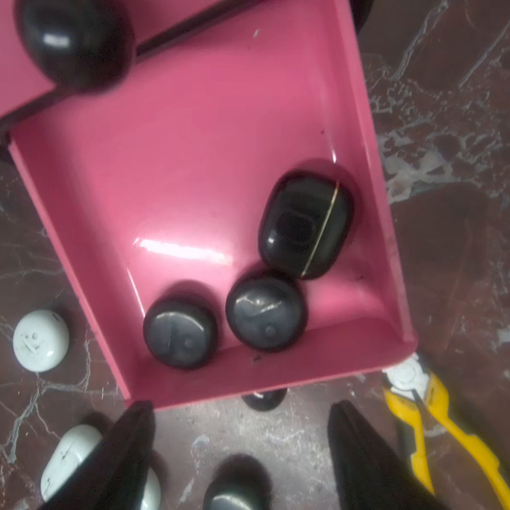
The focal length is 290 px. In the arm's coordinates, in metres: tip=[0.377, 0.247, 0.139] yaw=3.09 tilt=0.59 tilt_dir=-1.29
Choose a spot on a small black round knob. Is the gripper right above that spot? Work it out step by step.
Small black round knob: pixel (77, 34)
Where the gripper would land: (268, 353)
Gap right in the picture ≈ -0.035 m
Gap up in the picture ≈ 0.100 m
Picture right, in the arm's axes = (cos(yaw), sin(yaw)) = (cos(3.09), sin(3.09)) = (-0.999, 0.052)
Picture up, in the arm's axes = (-sin(yaw), cos(yaw)) = (-0.052, -0.999)
Move = gap right * picture right + gap up * picture up = -0.035 * (-0.999, 0.052) + 0.100 * (-0.052, -0.999) = (0.030, -0.102) m
New position = tip + move = (0.377, 0.247) + (0.030, -0.102) = (0.407, 0.145) m
Distance to move = sqrt(0.030^2 + (-0.102)^2) = 0.106 m
Lined up (within 0.02 m)? 0.106 >= 0.02, so no
